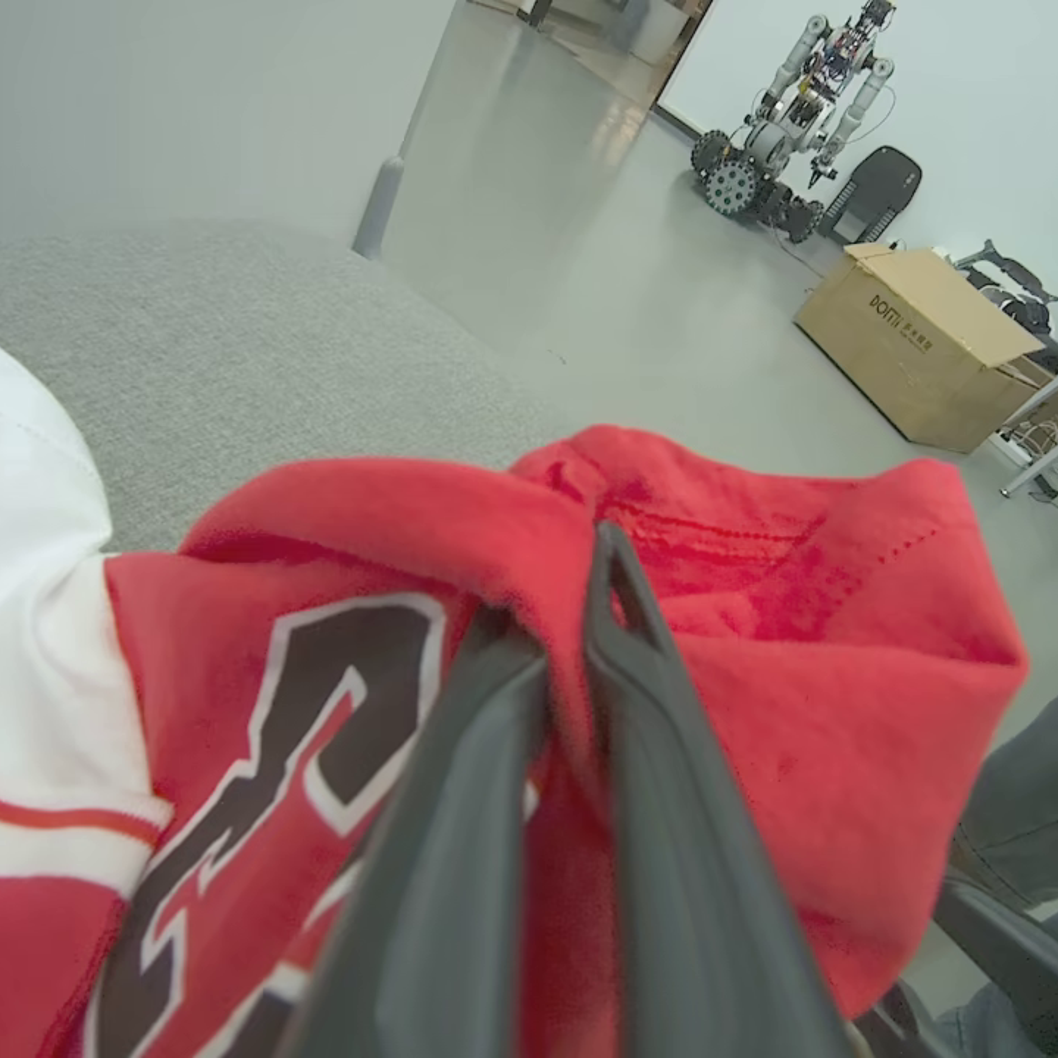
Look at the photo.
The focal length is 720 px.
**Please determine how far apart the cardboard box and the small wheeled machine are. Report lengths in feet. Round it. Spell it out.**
five feet

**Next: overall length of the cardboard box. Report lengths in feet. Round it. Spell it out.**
two feet

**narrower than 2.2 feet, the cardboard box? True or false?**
true

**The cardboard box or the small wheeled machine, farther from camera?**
the small wheeled machine

